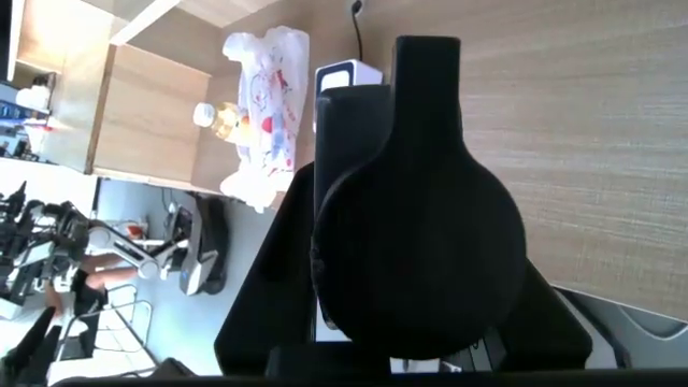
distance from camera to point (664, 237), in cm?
Depth: 28.9 centimetres.
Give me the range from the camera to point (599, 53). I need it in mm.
I'd say 341 millimetres.
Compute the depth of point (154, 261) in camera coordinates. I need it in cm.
Close to 196.6 centimetres.
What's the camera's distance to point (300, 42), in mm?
The depth is 680 millimetres.
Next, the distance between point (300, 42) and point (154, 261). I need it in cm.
The distance is about 175.7 centimetres.
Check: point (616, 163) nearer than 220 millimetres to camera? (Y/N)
N
